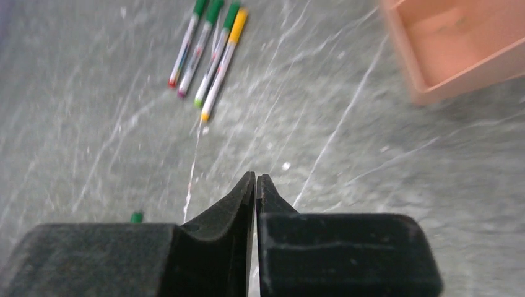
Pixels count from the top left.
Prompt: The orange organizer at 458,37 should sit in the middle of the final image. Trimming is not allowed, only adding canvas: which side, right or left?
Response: right

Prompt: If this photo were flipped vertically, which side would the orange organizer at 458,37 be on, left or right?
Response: right

